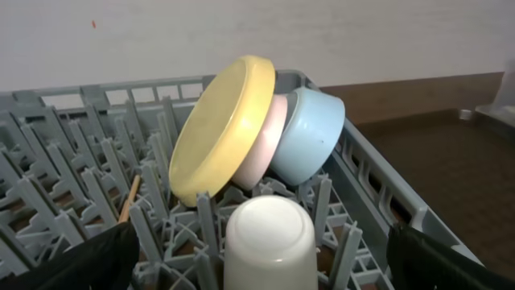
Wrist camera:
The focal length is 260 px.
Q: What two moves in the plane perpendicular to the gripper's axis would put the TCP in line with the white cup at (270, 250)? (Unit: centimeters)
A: right 0.8 cm, down 5.1 cm
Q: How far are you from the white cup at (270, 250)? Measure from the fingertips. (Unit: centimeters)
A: 6.6 cm
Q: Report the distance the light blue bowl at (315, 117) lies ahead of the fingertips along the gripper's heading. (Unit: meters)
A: 0.181 m
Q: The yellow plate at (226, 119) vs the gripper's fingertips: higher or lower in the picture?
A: higher
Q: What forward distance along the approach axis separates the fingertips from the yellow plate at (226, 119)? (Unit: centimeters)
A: 14.4 cm
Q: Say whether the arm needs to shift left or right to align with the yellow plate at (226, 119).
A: left
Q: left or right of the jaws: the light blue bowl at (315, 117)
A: right
